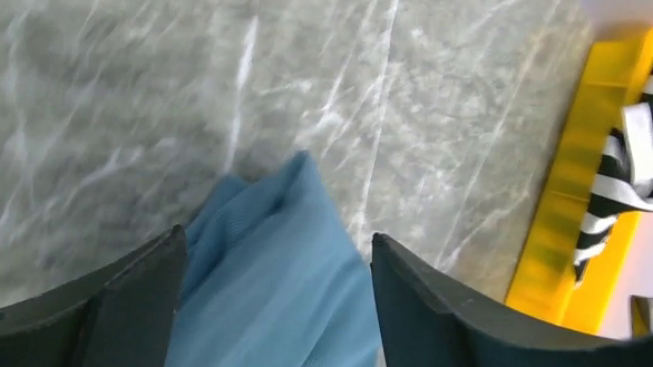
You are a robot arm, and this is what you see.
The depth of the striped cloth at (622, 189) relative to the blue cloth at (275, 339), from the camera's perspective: farther.
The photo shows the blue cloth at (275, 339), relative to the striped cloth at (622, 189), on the left.
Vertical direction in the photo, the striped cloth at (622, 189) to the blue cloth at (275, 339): down.
